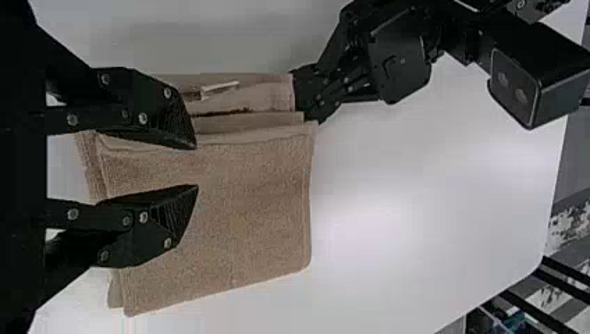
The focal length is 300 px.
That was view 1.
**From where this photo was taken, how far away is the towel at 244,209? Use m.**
That's 0.282 m.

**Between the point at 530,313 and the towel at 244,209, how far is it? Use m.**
Around 2.153 m, point to point.

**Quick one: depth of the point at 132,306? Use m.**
Its depth is about 0.254 m.

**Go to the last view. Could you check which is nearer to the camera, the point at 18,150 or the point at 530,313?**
the point at 18,150

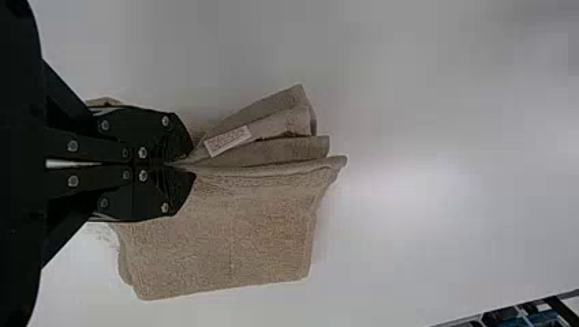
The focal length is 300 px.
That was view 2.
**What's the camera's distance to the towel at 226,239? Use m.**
The towel at 226,239 sits about 0.271 m away.

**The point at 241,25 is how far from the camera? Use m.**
It's roughly 0.230 m from the lens.

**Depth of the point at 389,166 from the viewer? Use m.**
It's about 0.324 m away.

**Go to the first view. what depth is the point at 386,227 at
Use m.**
I'd estimate 0.420 m.

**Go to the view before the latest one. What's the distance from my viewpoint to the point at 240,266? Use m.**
Around 0.294 m.

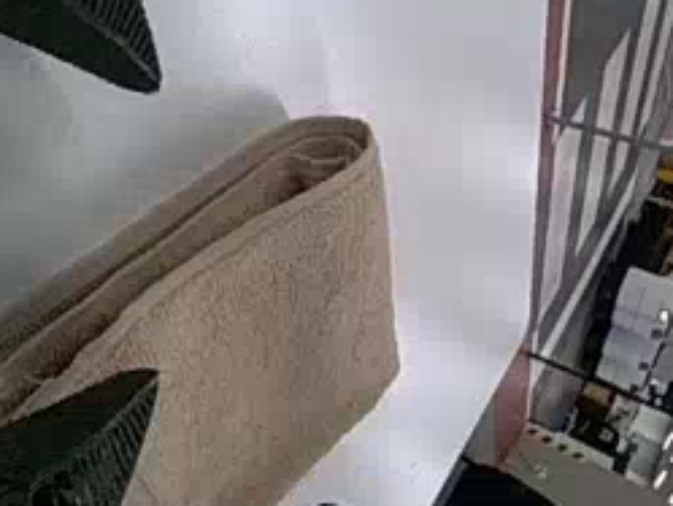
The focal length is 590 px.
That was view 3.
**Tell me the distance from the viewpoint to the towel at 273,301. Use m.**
Roughly 0.251 m from the viewpoint.

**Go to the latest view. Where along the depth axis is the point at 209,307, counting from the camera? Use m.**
Somewhere near 0.223 m.

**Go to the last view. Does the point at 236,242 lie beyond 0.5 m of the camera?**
no

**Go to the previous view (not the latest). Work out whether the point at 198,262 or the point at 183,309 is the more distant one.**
The point at 183,309 sits farther back.

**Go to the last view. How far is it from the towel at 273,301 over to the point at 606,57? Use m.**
Estimated: 4.319 m.

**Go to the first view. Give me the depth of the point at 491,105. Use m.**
0.443 m.

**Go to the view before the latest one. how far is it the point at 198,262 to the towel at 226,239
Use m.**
~0.037 m

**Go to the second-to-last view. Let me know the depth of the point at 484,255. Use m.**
The camera is 0.436 m from the point at 484,255.

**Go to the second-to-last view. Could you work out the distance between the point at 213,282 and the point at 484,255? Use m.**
Best guess: 0.390 m.

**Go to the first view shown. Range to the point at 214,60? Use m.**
Somewhere near 0.271 m.

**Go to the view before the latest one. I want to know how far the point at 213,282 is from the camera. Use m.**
The camera is 0.293 m from the point at 213,282.

